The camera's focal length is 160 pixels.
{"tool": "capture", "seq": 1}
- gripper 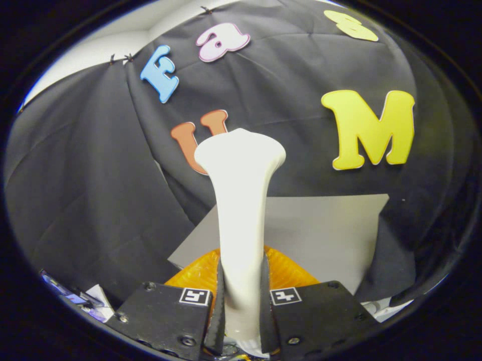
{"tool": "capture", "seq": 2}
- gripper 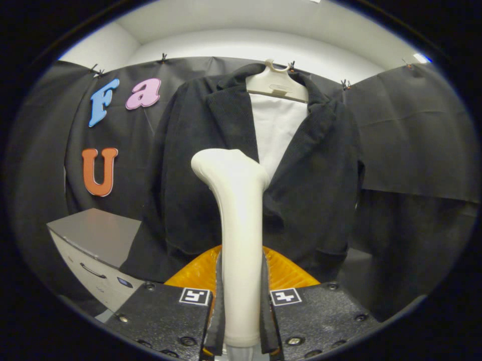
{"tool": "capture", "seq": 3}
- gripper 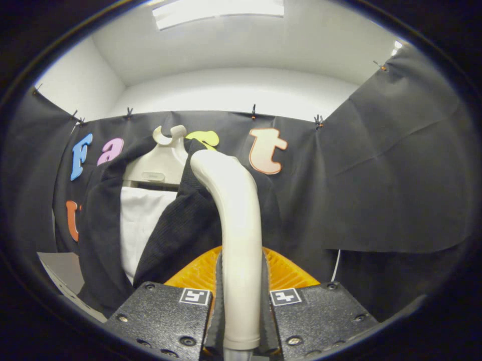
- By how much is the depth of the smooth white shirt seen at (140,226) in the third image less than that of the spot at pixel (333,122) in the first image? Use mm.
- 223mm
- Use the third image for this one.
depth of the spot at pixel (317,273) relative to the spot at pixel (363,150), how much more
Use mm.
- 101mm
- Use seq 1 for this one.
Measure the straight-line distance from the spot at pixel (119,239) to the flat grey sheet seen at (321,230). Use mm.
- 774mm
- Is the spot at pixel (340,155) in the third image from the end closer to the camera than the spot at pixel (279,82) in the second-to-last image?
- No
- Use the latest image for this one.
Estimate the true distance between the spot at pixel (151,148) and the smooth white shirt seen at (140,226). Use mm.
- 178mm
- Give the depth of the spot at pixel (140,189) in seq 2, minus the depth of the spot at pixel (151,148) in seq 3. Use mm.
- 377mm
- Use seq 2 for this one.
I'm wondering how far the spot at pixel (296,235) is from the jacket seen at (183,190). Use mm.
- 194mm
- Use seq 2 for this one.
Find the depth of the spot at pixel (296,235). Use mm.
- 237mm
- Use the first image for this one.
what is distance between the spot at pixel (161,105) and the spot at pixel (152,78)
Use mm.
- 188mm
